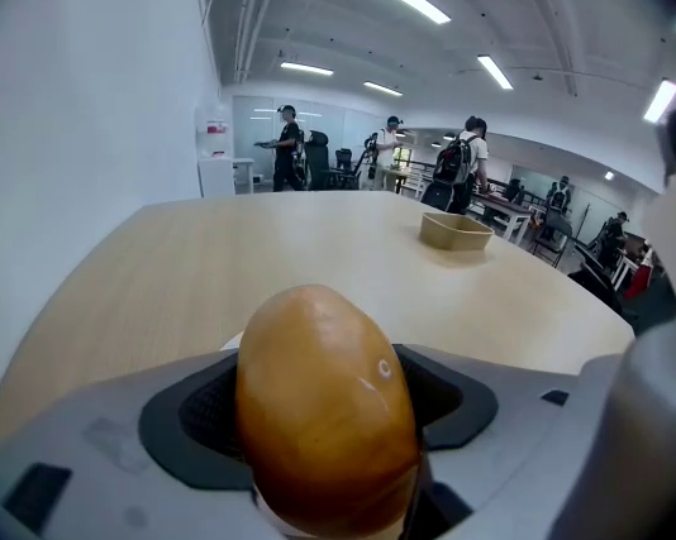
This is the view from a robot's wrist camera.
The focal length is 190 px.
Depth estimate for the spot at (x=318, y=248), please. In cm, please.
Approximately 29.8 cm

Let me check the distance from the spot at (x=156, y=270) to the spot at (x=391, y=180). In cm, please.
Approximately 360.4 cm

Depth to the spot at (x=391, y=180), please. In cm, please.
Approximately 317.8 cm

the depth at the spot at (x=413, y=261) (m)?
Approximately 0.300 m

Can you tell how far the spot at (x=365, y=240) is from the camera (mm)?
Approximately 345 mm

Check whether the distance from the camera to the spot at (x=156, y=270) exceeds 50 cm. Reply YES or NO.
NO

